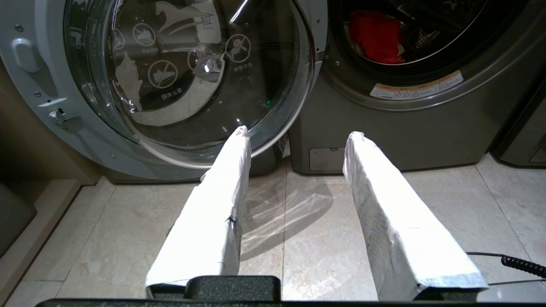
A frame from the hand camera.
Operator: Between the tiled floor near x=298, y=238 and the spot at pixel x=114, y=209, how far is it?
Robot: 0.669 m
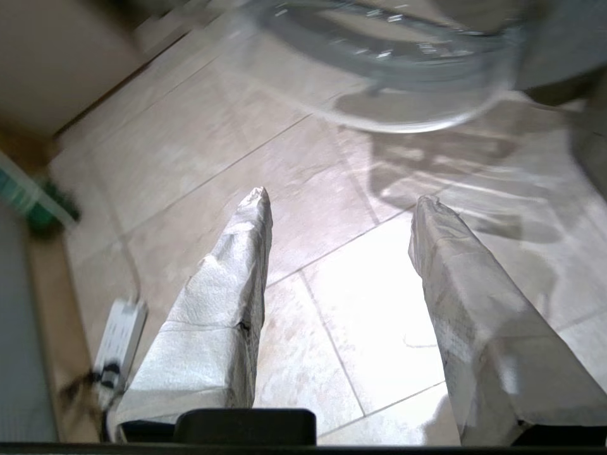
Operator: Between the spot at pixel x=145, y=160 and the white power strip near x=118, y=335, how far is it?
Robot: 0.494 m
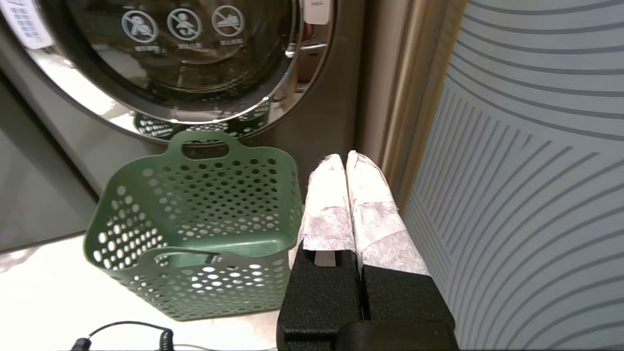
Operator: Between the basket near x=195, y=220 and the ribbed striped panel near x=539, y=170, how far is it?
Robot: 0.768 m
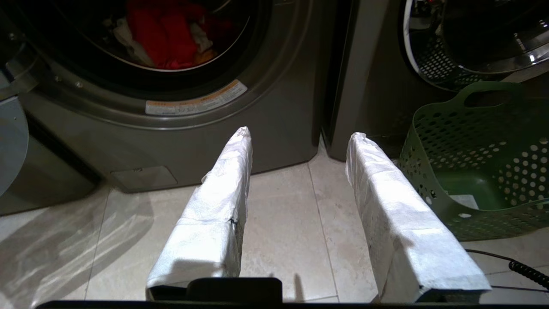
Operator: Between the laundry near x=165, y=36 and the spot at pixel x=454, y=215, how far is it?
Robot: 0.781 m
